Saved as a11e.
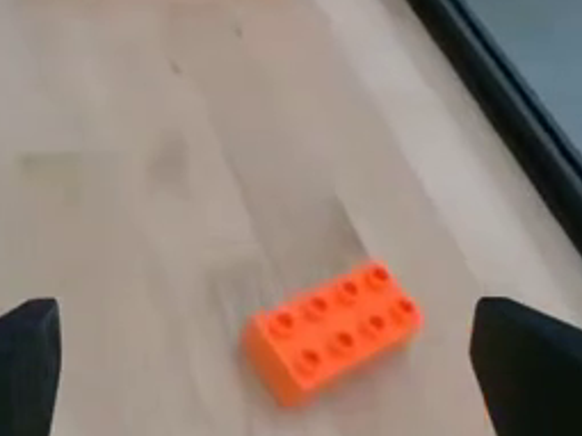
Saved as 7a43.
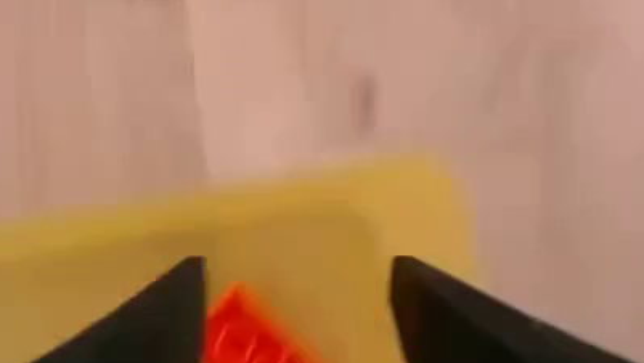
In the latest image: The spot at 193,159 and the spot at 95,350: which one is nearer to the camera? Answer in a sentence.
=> It looks like the spot at 95,350 is nearer.
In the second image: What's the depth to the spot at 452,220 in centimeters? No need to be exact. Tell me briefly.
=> 23 cm, roughly.
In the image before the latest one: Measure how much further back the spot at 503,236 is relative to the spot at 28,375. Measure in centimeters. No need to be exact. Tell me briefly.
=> Just about 27 cm.
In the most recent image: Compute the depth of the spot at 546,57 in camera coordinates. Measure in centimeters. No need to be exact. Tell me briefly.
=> Maybe 24 cm.
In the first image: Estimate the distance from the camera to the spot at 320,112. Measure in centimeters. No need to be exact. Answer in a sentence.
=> Its depth is about 37 cm.
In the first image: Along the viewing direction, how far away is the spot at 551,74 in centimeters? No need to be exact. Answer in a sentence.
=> I'd say 203 cm.
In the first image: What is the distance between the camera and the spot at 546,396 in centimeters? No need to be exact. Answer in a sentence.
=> It's 9 cm away.
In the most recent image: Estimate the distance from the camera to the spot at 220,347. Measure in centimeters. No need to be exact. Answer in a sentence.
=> It's about 19 cm away.
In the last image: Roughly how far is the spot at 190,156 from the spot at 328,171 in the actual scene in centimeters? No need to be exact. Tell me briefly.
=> 6 cm
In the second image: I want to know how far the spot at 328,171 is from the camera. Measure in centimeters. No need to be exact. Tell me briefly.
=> Roughly 22 cm.
